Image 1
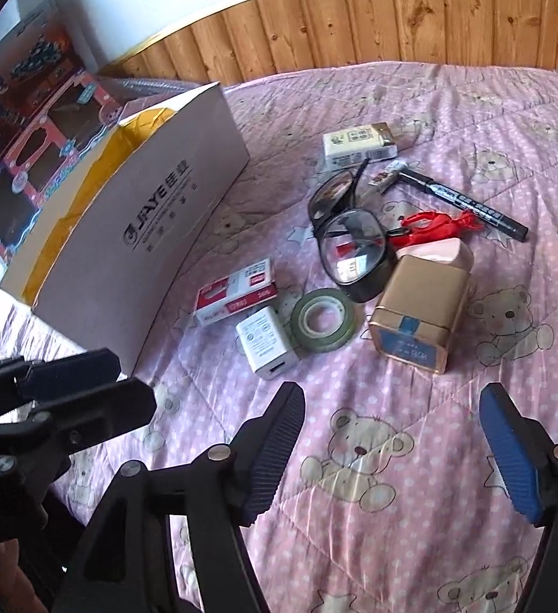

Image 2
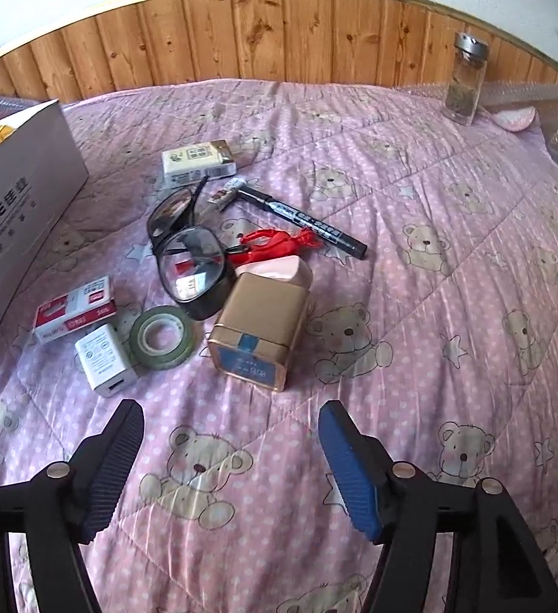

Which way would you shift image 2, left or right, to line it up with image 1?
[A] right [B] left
A
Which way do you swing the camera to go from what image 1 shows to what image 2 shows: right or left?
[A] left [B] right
B
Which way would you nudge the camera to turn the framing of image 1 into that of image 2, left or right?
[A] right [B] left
A
